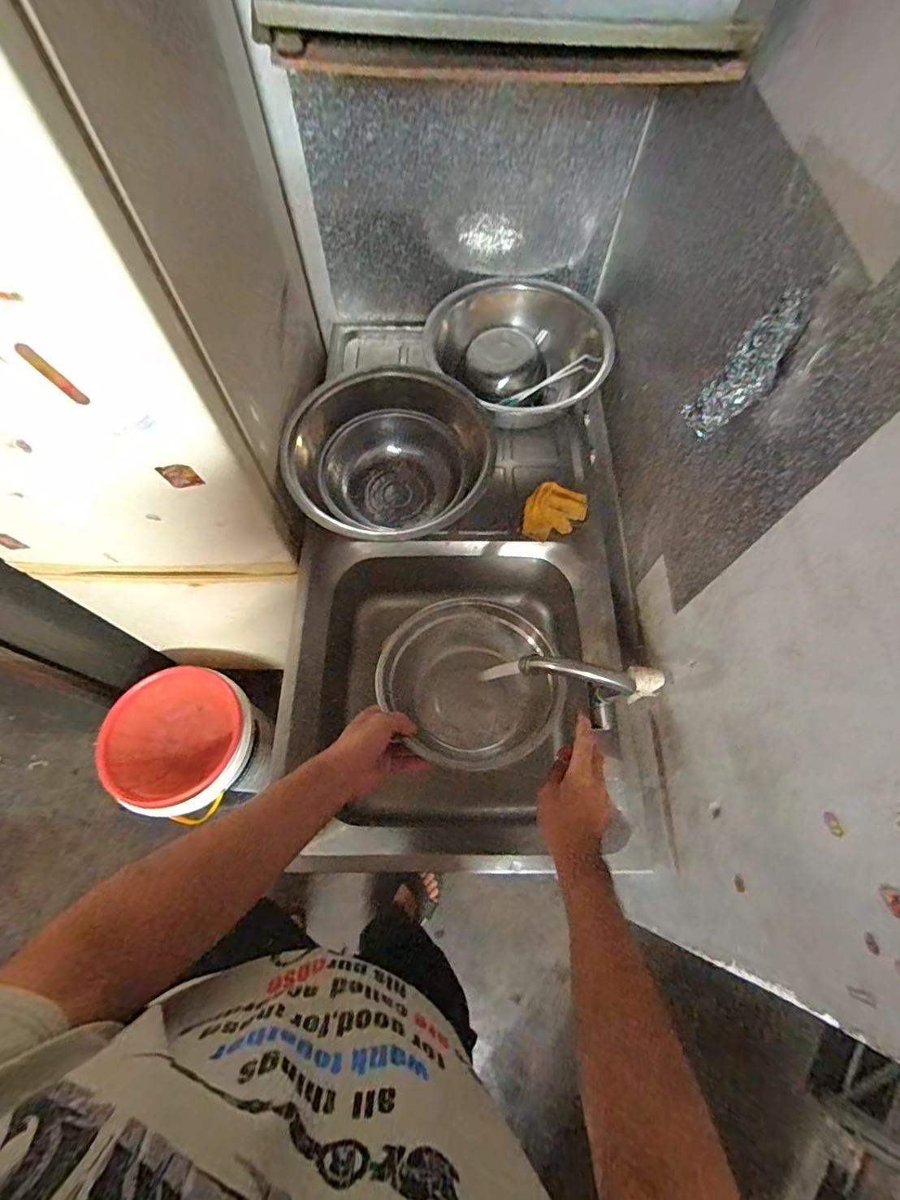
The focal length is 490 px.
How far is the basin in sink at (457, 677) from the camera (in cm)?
64.5
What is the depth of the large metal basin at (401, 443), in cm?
82.7
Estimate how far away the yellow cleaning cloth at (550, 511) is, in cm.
82.5
